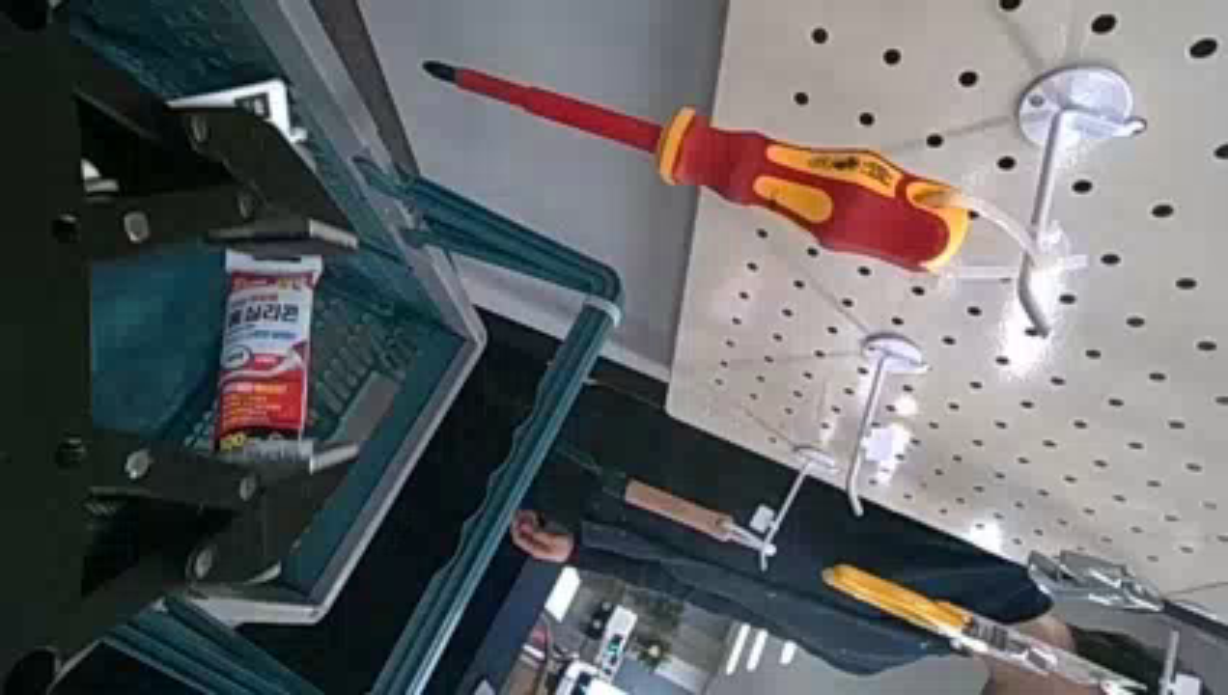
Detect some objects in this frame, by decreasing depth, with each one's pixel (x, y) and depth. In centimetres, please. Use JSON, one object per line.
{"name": "white pegboard hook", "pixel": [809, 458], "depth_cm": 53.0}
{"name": "yellow utility knife", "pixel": [968, 629], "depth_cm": 45.1}
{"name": "teal plastic basket", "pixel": [398, 314], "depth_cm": 43.2}
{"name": "white pegboard hook", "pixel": [890, 351], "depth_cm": 37.2}
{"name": "white pegboard", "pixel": [1104, 435], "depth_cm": 35.2}
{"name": "white pegboard hook", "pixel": [1061, 111], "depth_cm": 22.1}
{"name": "red yellow screwdriver", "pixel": [850, 201], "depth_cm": 19.3}

